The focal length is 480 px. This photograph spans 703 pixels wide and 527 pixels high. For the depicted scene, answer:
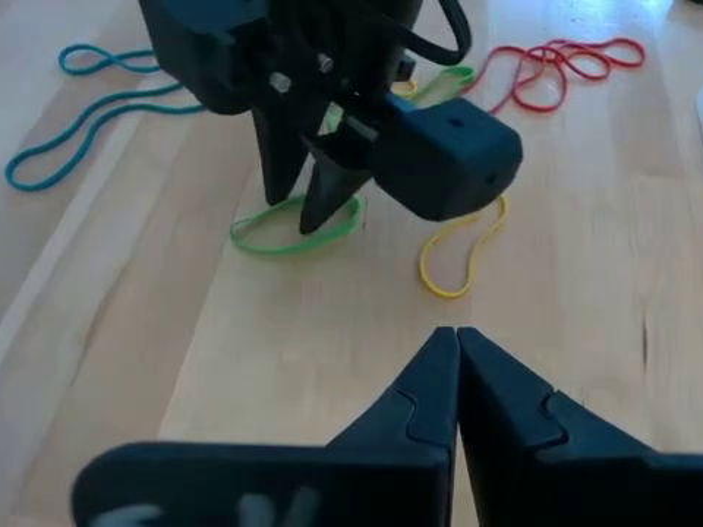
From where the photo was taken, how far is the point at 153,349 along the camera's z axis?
242 mm

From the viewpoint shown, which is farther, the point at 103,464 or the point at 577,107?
the point at 577,107

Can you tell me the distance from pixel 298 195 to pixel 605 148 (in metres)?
0.211

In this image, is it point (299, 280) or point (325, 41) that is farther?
point (299, 280)

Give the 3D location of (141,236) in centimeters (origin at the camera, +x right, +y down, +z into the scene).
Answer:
(-11.5, -1.5, 27.5)

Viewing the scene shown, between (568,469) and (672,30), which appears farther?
(672,30)

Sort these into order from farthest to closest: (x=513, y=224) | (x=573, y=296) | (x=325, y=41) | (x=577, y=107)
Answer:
1. (x=577, y=107)
2. (x=513, y=224)
3. (x=573, y=296)
4. (x=325, y=41)

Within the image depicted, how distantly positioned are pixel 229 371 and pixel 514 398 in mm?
190

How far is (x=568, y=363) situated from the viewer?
0.236 m

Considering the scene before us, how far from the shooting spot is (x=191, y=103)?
325mm

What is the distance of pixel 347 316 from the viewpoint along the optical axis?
25.0cm

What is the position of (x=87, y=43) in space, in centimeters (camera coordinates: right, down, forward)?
(-18.5, -15.5, 35.3)

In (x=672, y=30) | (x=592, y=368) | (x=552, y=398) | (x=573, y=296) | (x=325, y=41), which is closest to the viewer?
(x=552, y=398)

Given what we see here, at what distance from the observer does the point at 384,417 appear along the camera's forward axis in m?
0.065

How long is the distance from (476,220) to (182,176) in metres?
0.179

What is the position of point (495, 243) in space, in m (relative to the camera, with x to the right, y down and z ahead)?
(0.085, -0.012, 0.272)

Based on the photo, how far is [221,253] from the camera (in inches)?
10.59

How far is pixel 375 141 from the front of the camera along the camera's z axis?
193 millimetres

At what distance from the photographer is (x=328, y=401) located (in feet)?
0.750

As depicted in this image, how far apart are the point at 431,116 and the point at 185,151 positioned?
0.574 feet

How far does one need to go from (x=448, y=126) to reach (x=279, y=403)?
5.81 inches

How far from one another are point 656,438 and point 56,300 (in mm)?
309

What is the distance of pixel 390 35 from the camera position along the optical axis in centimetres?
19.4
